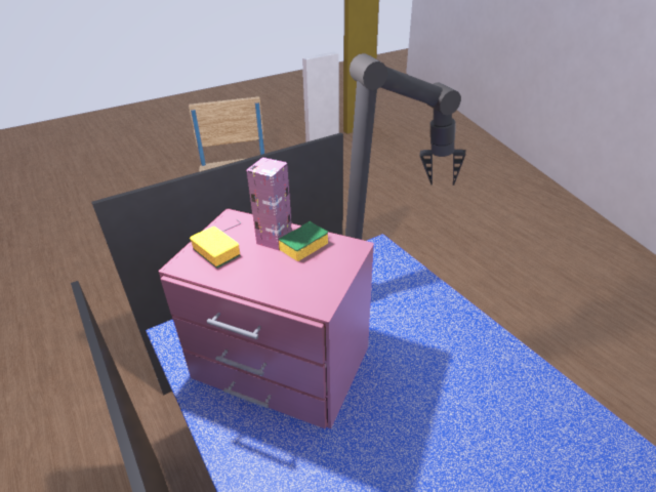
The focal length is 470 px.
[INFO] straight-line distance the box at (x=270, y=201) to point (x=233, y=205): 0.8 m.
[INFO] the box at (x=270, y=201) distance to camera: 1.1 m.
[INFO] camera range to point (x=335, y=412): 1.2 m.
[INFO] camera-to-point (x=303, y=416) distance: 1.2 m.
[INFO] depth at point (x=233, y=205): 1.8 m.
[INFO] the sponge at (x=215, y=246) depth: 1.1 m.
[INFO] point (x=182, y=221) z-depth: 1.7 m.
[INFO] point (x=310, y=308) z distance from camera: 1.0 m.
